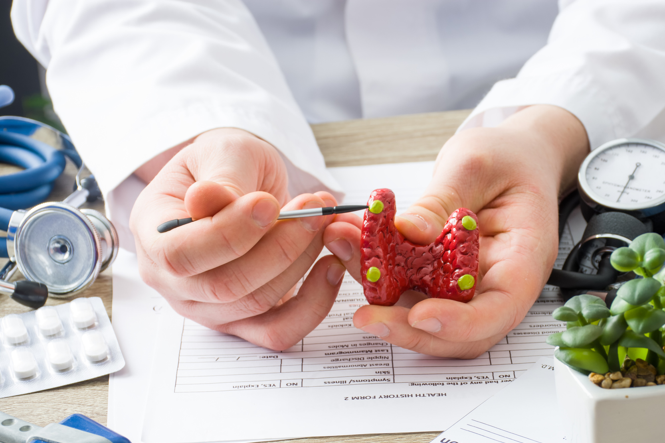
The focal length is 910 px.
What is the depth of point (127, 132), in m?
0.660
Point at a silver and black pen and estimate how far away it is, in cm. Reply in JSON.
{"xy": [281, 215], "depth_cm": 50.1}
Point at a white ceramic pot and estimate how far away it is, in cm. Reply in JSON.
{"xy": [637, 428], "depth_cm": 41.3}
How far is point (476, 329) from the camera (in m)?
0.507
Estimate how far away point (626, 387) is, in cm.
40.8
